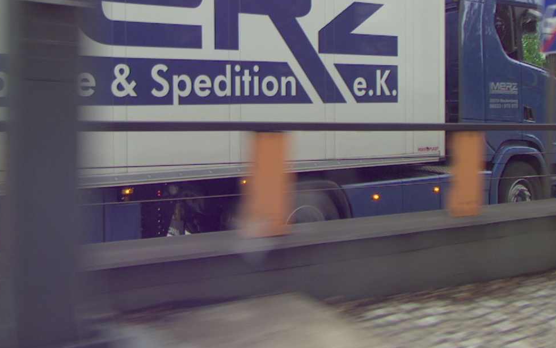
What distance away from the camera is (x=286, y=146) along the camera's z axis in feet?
12.7

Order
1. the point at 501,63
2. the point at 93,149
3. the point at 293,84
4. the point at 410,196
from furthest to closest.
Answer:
the point at 501,63 → the point at 410,196 → the point at 293,84 → the point at 93,149

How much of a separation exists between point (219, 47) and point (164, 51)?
0.61m

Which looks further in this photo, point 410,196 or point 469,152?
point 410,196

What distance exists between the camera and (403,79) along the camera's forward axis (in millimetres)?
7625

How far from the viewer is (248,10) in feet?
18.1

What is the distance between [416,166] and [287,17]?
293cm

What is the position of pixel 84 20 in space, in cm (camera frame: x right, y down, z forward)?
(-79, -60, 216)

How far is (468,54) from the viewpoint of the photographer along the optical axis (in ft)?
25.2

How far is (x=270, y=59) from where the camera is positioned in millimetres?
5706

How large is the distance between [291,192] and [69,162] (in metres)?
1.91

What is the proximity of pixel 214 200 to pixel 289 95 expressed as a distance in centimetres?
134

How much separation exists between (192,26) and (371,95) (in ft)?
7.82

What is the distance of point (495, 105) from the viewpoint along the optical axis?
8006 millimetres

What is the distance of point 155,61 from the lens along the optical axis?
5.06 meters

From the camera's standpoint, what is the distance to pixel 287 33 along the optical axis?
5.80 meters

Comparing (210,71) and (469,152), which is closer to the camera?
(469,152)

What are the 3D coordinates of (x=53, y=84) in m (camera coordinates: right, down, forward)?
(-0.90, -0.34, 2.13)

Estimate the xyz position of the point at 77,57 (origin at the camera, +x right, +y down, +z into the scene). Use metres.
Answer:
(-0.81, -0.45, 2.14)

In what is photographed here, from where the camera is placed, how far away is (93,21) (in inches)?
86.3

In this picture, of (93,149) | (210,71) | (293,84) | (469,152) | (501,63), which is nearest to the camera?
(93,149)

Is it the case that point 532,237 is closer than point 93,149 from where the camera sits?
No

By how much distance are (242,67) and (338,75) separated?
49.5 inches
